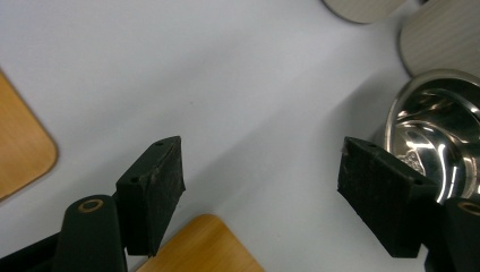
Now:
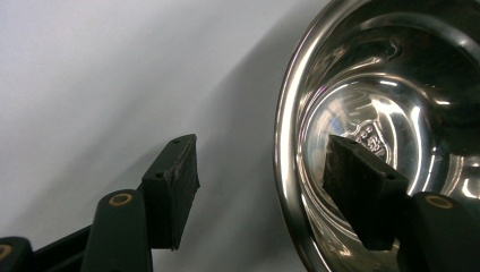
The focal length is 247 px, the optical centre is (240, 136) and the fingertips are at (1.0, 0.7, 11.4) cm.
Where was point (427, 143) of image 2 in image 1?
[449, 171]
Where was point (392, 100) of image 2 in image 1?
[428, 139]
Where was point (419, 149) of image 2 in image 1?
[444, 174]
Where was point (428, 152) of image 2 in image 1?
[450, 178]
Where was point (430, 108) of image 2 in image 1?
[454, 147]
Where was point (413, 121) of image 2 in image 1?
[441, 155]
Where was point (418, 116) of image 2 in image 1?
[442, 151]
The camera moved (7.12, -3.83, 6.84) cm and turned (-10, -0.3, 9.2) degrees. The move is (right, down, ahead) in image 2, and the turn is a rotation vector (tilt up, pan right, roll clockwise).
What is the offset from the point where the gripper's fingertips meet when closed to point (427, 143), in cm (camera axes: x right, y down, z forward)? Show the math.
In image 1: (449, 171)
Lens distortion: small
With the camera's turn undone = (449, 171) rotated by (10, 0.3, -9.2) degrees = (451, 94)
Shift in y = 94 - 143 = -49 px
Pixels from centre = 94 - 136 = -42 px
Depth = (focal length × move down - pixels from centre × move ahead) / shift = (247 × (-3.83) - (-42) × 6.84) / (-49) = (-946.01 - (-287.28)) / (-49) = -658.73 / (-49) = 13.4 cm
Right of the camera ≈ 10.3 cm
Down from the camera ≈ 0.4 cm
Offset = (right, down, depth) - fingertips = (10.3, 0.4, 13.4) - (1.0, 0.7, 11.4) = (9.3, -0.3, 2.0) cm
Would the fingertips close on that exact spot? no
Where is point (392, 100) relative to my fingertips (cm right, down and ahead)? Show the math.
In image 1: (428, 139)
Lens distortion: small
With the camera's turn undone = (428, 139) rotated by (10, 0.3, -9.2) degrees = (429, 64)
Shift in x = 429 - 392 = 37 px
Pixels from centre = 429 - 240 = 189 px
Depth = (focal length × move right - pixels from centre × move ahead) / shift = (247 × 7.12 - 189 × 6.84) / 37 = (1758.64 - 1292.76) / 37 = 465.88 / 37 = 12.6 cm
Right of the camera = (x - centre x) × depth / focal length = (392 - 240) × 12.6 / 247 = 7.8 cm
Down from the camera = (y - centre y) × depth / focal length = (100 - 136) × 12.6 / 247 = -1.8 cm
Offset = (right, down, depth) - fingertips = (7.8, -1.8, 12.6) - (1.0, 0.7, 11.4) = (6.8, -2.5, 1.2) cm
Would the fingertips close on that exact spot? no
